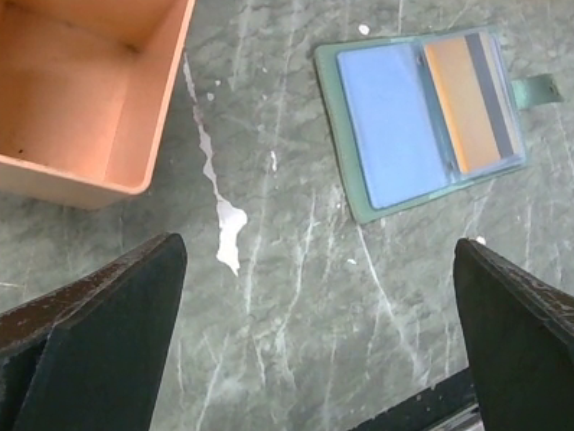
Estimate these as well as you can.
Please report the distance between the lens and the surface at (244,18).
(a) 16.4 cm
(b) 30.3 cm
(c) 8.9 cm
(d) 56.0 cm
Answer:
(b) 30.3 cm
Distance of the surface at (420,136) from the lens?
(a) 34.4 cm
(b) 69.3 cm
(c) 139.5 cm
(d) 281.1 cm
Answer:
(a) 34.4 cm
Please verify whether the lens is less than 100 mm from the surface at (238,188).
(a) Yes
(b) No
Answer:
(b) No
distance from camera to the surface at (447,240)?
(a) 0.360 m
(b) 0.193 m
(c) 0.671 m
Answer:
(a) 0.360 m
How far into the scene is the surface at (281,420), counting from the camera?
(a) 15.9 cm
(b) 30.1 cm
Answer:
(b) 30.1 cm
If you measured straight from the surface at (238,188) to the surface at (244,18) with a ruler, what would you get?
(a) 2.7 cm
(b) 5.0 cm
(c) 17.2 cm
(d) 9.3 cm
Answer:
(d) 9.3 cm
